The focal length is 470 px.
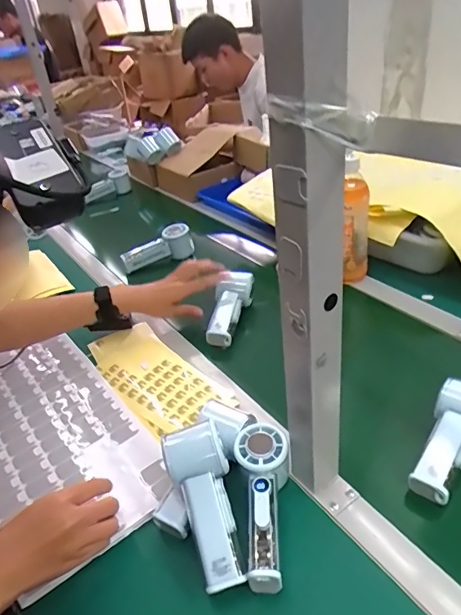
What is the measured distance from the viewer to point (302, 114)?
0.286 metres

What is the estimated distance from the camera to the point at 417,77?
0.976 metres

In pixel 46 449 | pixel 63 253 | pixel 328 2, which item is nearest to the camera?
pixel 328 2

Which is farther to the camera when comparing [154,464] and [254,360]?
[254,360]

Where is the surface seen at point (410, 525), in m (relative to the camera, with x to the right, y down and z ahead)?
(0.353, 0.427, 0.916)

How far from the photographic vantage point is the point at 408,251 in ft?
2.710

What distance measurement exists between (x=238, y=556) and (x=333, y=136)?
1.235 ft

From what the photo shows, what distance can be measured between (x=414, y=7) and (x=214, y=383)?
86.6 centimetres

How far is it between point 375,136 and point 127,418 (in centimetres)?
47.7

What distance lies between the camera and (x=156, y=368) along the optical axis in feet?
2.288

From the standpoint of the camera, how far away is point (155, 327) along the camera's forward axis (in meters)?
0.830

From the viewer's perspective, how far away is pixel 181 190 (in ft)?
4.847

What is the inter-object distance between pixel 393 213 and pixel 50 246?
2.660 feet

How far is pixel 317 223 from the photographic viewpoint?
0.331 meters

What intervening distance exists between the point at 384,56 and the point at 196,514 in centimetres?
101.8

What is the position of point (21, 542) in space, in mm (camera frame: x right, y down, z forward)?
(-191, 214, 426)

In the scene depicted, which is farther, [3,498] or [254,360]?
[254,360]

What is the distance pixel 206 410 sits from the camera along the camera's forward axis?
54.3 cm

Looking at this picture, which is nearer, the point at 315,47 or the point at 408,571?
the point at 315,47

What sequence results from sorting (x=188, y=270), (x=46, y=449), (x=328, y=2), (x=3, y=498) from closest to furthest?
(x=328, y=2)
(x=3, y=498)
(x=46, y=449)
(x=188, y=270)

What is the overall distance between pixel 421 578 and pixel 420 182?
2.199 feet

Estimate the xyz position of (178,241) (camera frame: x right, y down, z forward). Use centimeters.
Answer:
(-11.4, -14.4, 102.5)

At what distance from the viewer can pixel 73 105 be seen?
2.275 metres
